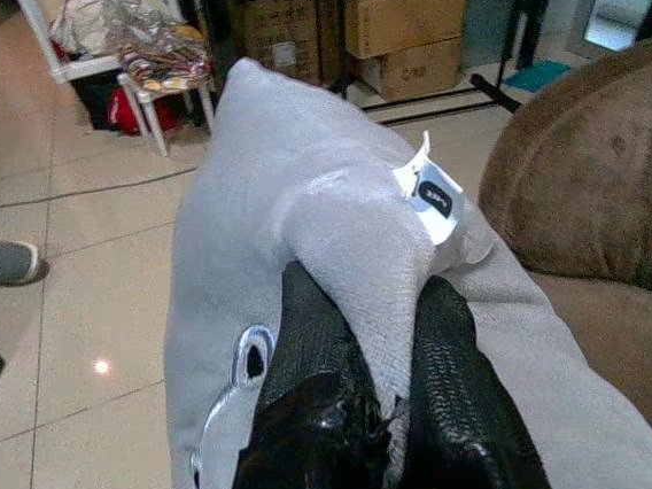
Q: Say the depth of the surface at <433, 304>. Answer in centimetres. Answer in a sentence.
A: In this image, the depth of the surface at <433, 304> is roughly 6.9cm.
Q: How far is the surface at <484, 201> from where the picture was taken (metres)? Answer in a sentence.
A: Measured from the camera, the surface at <484, 201> is 0.659m away.
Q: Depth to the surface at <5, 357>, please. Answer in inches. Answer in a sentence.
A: The camera sees the surface at <5, 357> at a depth of 43.8in.
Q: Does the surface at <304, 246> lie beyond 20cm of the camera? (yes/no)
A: no
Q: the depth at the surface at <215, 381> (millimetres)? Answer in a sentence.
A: Seen from the camera, the surface at <215, 381> lies at a depth of 138mm.
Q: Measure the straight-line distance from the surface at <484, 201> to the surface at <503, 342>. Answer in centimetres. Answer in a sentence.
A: A straight line from the surface at <484, 201> to the surface at <503, 342> would be 56.6cm long.
